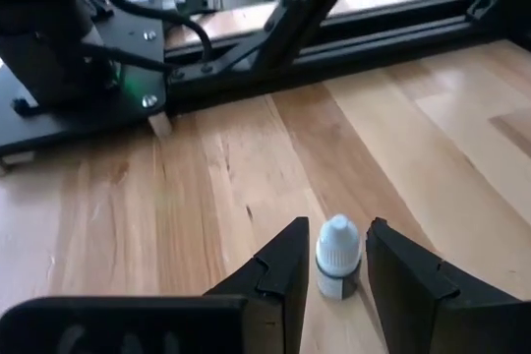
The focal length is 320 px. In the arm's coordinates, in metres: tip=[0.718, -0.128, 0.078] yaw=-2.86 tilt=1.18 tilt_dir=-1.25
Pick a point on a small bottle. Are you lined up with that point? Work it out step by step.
Small bottle: at (339, 257)
Going straight down, the gripper lands at: (344, 250)
Offset right in the picture ≈ -0.001 m
Offset up in the picture ≈ 0.000 m
Picture right, in the arm's axes = (cos(yaw), sin(yaw)) = (cos(-2.86), sin(-2.86)) = (-0.961, -0.278)
Picture up, in the arm's axes = (-sin(yaw), cos(yaw)) = (0.278, -0.961)
Move = offset right · picture right + offset up · picture up = -0.001 · (-0.961, -0.278) + 0.000 · (0.278, -0.961) = (0.001, 0.000) m
Target = tip + move = (0.718, -0.128) + (0.001, 0.000) = (0.719, -0.128) m
Distance to move = √(0.001² + 0.000²) = 0.001 m
Lined up (within 0.02 m)? 0.001 < 0.02, so yes
